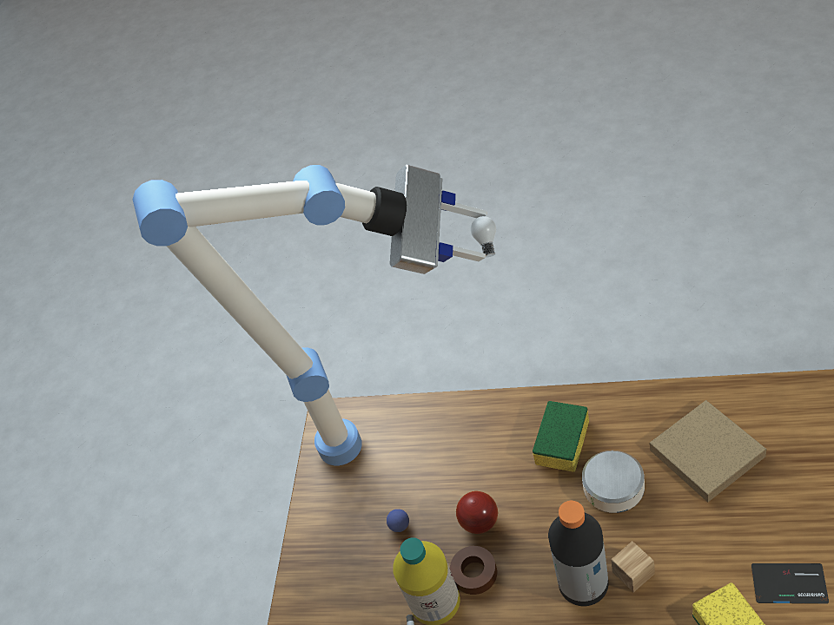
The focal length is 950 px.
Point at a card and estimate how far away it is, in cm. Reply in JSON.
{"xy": [790, 583], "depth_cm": 120.4}
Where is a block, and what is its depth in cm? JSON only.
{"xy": [632, 566], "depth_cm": 122.2}
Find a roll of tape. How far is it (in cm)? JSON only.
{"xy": [479, 581], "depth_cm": 127.3}
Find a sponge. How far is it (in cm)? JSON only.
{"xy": [560, 436], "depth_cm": 137.5}
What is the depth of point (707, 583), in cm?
122.7
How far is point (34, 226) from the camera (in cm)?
350.9
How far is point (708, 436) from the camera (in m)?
1.343
